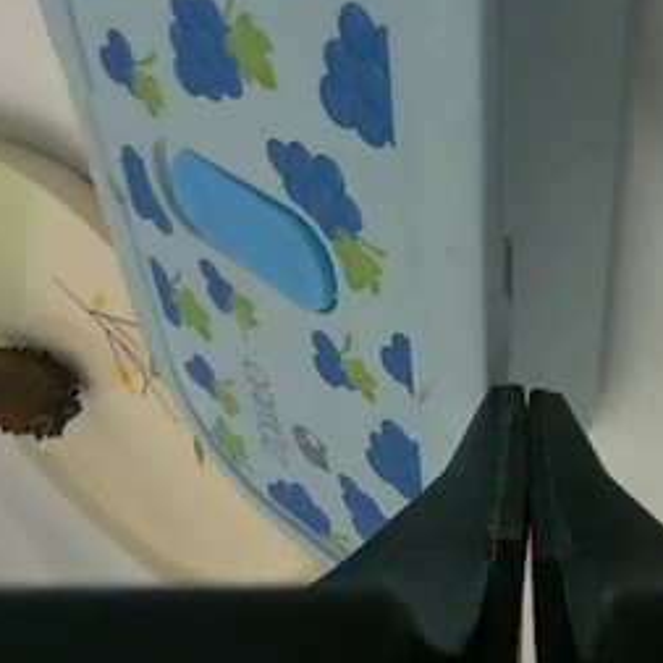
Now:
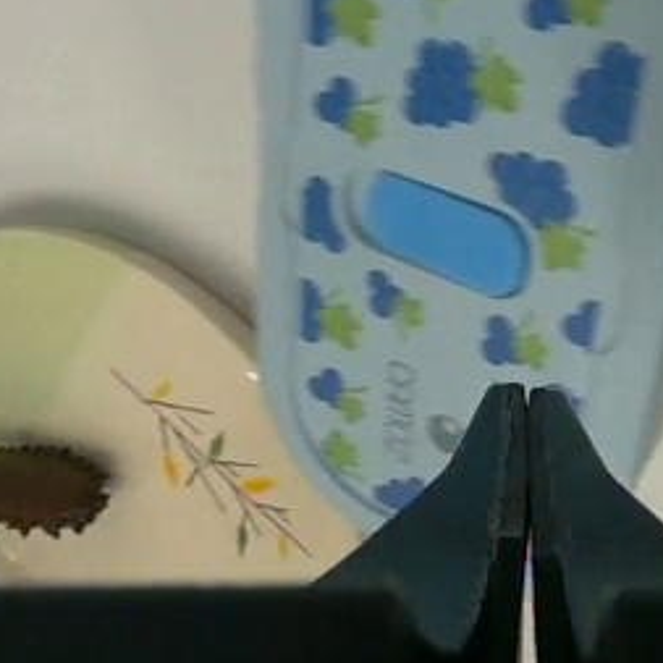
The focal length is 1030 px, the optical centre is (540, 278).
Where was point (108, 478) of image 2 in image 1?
[80, 382]
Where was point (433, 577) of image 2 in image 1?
on the gripper
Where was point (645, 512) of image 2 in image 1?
on the gripper
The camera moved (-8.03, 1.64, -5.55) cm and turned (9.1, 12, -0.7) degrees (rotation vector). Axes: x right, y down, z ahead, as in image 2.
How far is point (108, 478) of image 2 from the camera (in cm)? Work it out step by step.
Match in image 1: (80, 382)
Lens distortion: small
Corrected for the turn = (80, 382) rotated by (-9.1, -12, 0.7) degrees = (-234, 569)
Disparity in x = -234 - 108 = -342 px
Pixels from centre = -234 - 540 = -774 px
Depth = (focal length · move right - pixels from centre · move ahead) / disparity = (1030 · (-8.03) - (-774) · (-5.55)) / (-342) = (-8270.9 - 4295.7) / (-342) = -12566.6 / (-342) = 36.7 cm
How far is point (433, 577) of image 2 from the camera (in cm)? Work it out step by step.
Match in image 1: it moves with the camera, so can't triangulate
Depth by eye ≈ 8.1 cm
